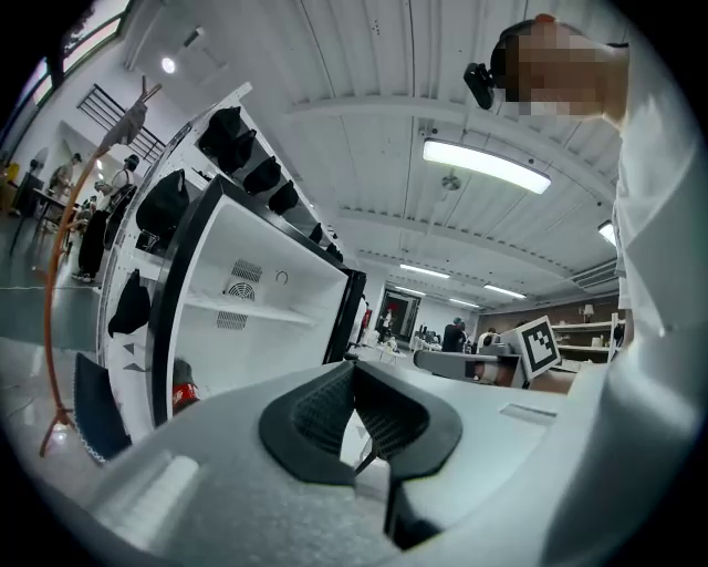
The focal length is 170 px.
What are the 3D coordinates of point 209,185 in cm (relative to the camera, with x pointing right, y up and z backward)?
(-18.9, 12.5, -16.2)

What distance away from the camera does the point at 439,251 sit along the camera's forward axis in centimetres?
340.3

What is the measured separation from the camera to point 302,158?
1.894 meters

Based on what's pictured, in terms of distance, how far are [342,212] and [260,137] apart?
244.0 cm

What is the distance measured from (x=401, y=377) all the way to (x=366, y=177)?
99.98 inches

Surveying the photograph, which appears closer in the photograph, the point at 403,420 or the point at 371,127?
the point at 403,420

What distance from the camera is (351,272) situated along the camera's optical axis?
50.4 cm

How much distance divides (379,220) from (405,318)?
10.407 ft

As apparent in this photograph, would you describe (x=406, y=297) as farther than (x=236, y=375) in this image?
Yes

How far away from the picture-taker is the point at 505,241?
2.266 metres

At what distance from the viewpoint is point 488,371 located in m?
0.154

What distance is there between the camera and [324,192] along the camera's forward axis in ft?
8.510

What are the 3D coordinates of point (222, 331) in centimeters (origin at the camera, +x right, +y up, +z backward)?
(-35.7, -14.3, -38.1)

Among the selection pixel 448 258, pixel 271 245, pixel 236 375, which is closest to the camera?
pixel 271 245

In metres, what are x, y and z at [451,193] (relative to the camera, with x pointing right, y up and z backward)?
(1.292, 1.132, -1.846)

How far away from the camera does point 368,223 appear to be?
3185mm

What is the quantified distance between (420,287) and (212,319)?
4834mm

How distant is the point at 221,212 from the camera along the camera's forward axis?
0.206 meters

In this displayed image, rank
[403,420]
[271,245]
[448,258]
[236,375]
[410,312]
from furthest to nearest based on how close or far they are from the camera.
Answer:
[410,312]
[448,258]
[236,375]
[271,245]
[403,420]

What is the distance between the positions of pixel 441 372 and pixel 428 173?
7.293ft

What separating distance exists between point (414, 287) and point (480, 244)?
2.314m

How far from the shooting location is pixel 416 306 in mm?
4799
